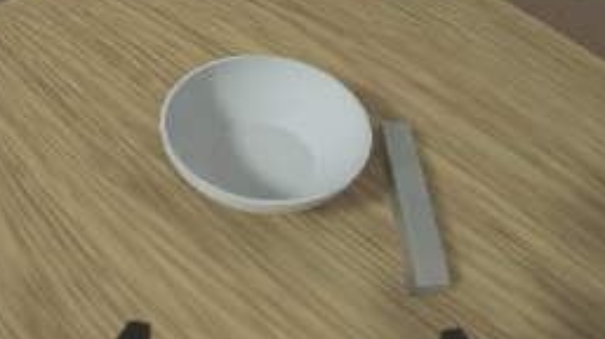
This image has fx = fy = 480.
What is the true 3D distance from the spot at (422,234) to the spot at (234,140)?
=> 10.7 cm.
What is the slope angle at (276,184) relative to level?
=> 0°.
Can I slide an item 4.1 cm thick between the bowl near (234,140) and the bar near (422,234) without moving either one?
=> No.
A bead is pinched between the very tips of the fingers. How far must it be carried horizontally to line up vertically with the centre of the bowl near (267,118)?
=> 12.1 cm.
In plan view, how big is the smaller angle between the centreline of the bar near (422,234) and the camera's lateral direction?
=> 87°.
